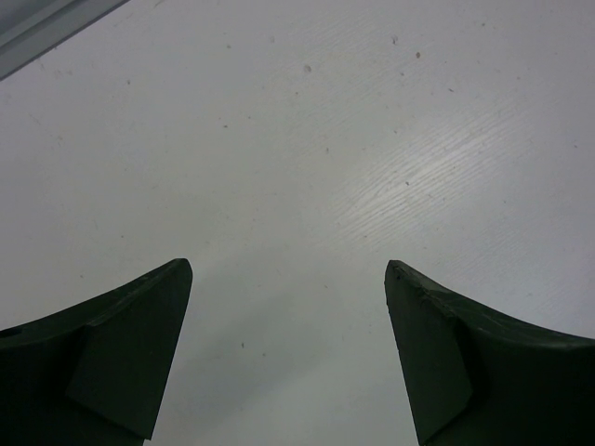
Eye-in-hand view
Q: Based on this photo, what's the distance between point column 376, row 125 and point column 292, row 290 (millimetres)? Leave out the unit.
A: 177
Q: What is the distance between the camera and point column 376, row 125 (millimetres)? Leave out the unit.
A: 349
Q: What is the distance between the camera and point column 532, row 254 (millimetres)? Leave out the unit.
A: 338
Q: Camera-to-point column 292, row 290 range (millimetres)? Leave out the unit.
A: 344
